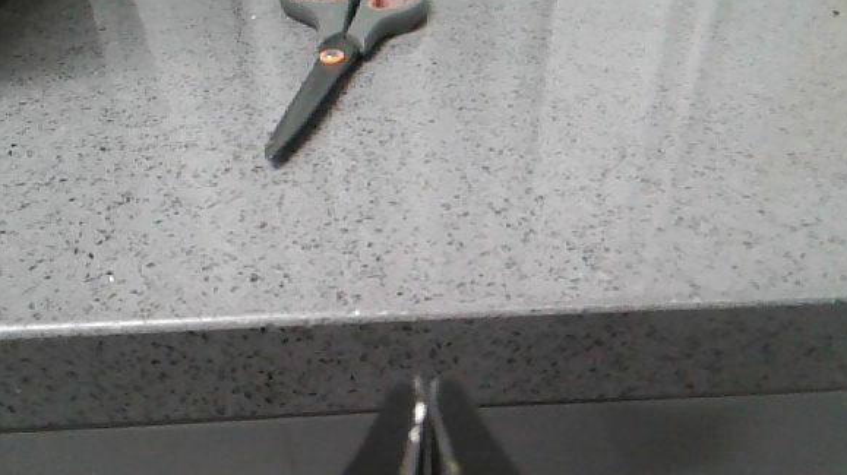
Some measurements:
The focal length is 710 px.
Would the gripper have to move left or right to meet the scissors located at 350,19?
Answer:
Going by the photo, left.
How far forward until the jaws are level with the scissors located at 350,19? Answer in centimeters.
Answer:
27.3 cm.
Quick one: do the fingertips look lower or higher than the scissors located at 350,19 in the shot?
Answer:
The fingertips are lower in the shot.
